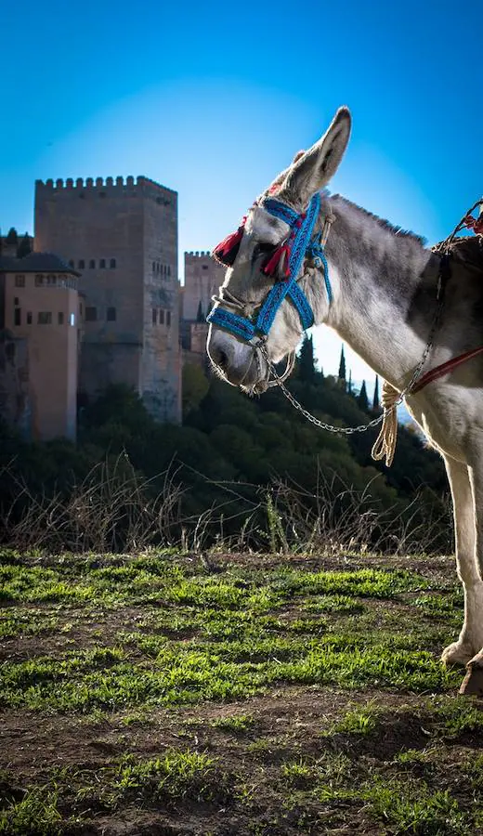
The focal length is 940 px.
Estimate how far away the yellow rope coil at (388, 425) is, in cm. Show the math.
Opposite edges: (390, 384), (377, 461)
Real span ≈ 29.3 cm
Apparent span = √((390 − 377)² + (461 − 384)²) = 78 px
Depth = focal length × real span / apparent span = 940 × 29.3 / 78 = 353.1 cm
